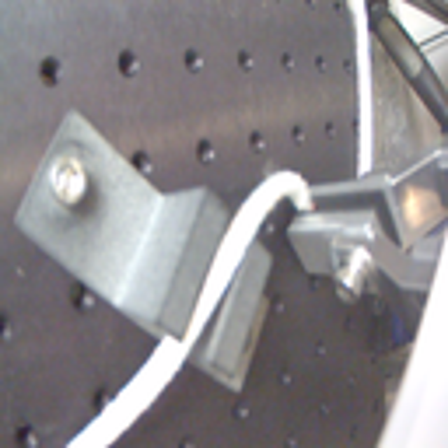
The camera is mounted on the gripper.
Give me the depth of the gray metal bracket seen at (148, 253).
~10.0 centimetres.
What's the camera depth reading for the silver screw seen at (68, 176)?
~8.9 centimetres.
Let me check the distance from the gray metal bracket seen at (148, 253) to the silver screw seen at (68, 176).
~2.7 centimetres.
